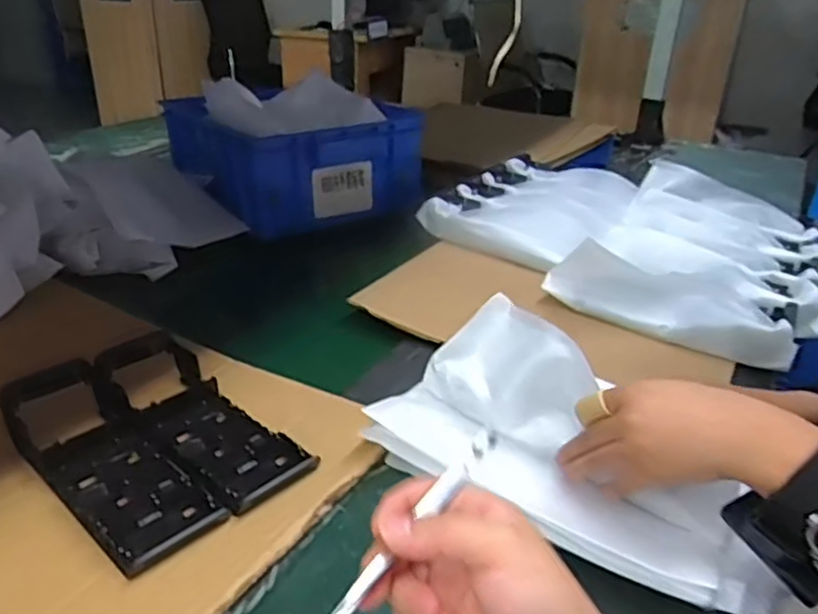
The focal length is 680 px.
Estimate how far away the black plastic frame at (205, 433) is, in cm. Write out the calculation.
Edges: (106, 349), (281, 490)
True size ≈ 18.5 cm
Size in pixels = √((281 - 106)² + (490 - 349)²) = 225 px
Distance = focal length × true size / size in pixels = 680 × 18.5 / 225 = 55.9 cm
